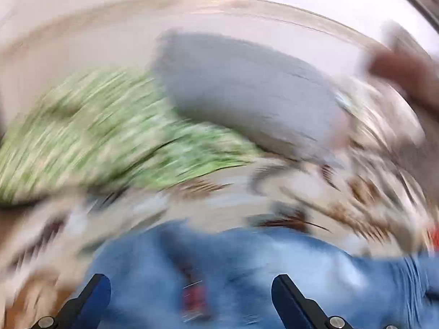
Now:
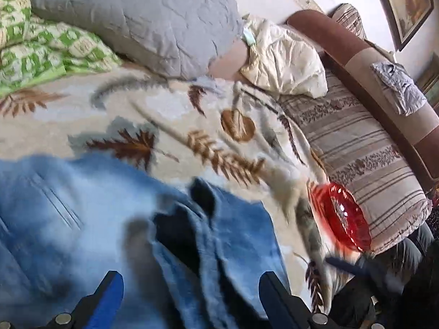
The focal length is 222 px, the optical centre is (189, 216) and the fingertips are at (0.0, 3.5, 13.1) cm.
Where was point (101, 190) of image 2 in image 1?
[290, 250]
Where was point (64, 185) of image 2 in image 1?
[265, 247]
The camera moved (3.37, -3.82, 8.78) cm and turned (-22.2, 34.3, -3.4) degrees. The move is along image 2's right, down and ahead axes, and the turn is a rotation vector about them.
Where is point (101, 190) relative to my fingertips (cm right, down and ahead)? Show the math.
Match in image 1: (290, 250)
Lens distortion: too large to triangulate
Depth by eye ~ 17.5 cm
Right of the camera ~ -7.4 cm
Down from the camera ~ -2.2 cm
From the fingertips = (right, down, depth) - fingertips = (-7.4, -2.2, 17.5) - (0.0, 3.5, 13.1) = (-7.4, -5.7, 4.4) cm
Would closing now pinch that exact spot? no
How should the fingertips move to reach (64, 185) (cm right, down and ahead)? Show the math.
Match in image 1: (265, 247)
Lens distortion: too large to triangulate
Depth by eye ~ 15.5 cm
Right of the camera ~ -9.9 cm
Down from the camera ~ -2.5 cm
From the fingertips = (right, down, depth) - fingertips = (-9.9, -2.5, 15.5) - (0.0, 3.5, 13.1) = (-9.9, -6.0, 2.4) cm
Would closing now pinch that exact spot? no
